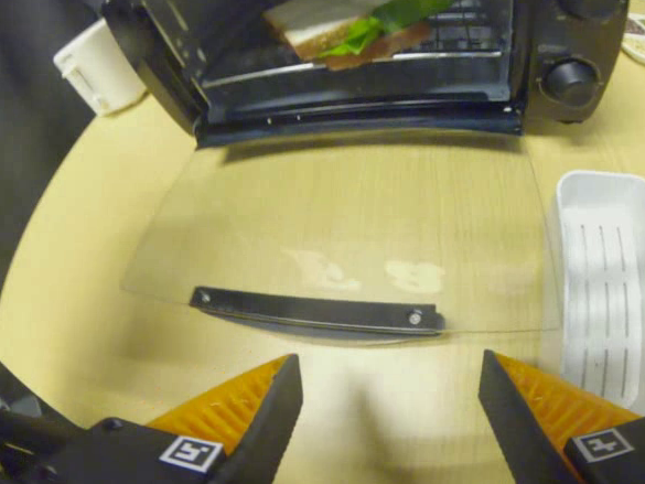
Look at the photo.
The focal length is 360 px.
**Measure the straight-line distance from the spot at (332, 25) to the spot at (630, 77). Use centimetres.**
Roughly 31.1 centimetres

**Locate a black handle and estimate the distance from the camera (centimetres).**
(318, 312), 19.6 centimetres

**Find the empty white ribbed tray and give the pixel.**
(622, 294)

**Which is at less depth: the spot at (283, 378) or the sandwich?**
The spot at (283, 378)

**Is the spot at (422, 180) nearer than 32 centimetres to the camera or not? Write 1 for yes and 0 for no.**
1

